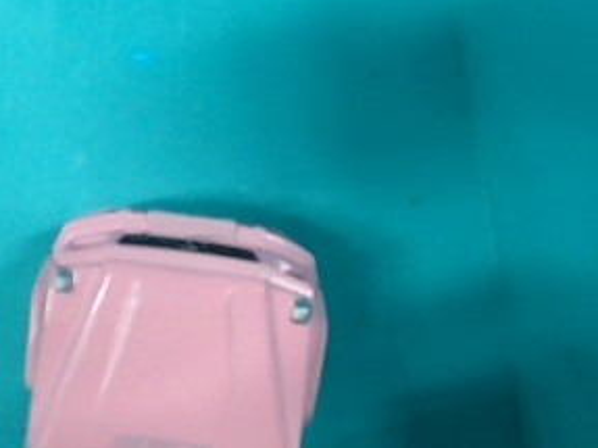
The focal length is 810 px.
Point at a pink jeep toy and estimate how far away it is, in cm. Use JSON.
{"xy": [178, 344], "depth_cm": 13.8}
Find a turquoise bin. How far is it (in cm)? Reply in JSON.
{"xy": [505, 38], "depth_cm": 13.5}
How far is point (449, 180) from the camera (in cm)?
15.7
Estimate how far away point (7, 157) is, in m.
0.154
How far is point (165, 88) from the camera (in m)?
0.150
